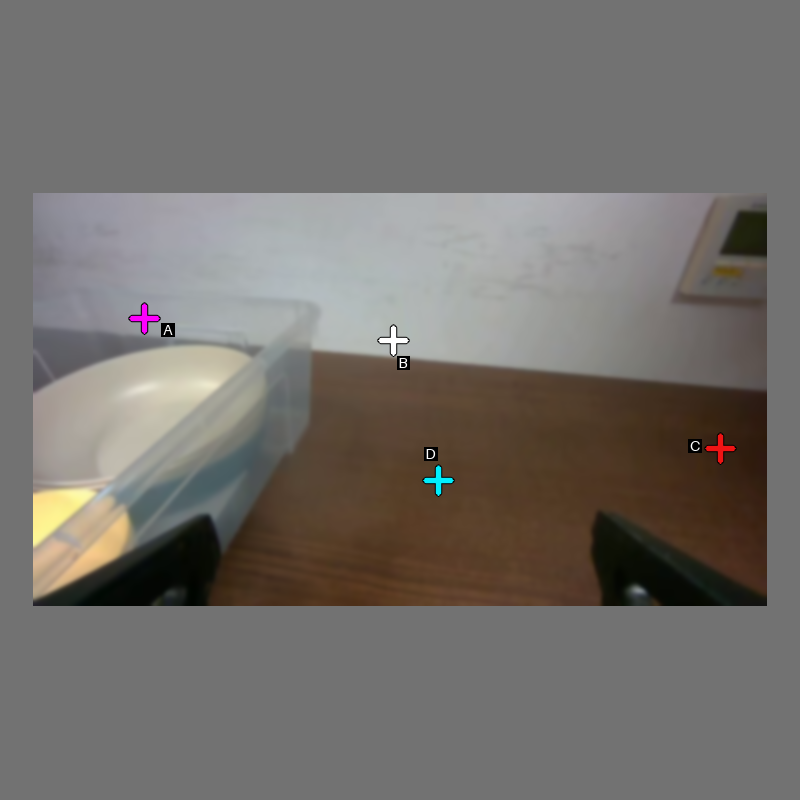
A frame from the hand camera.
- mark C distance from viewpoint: 17.0 inches.
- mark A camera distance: 16.6 inches.
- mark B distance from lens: 24.0 inches.
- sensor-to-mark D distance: 14.3 inches.
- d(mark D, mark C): 13.6 inches.
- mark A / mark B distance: 13.4 inches.
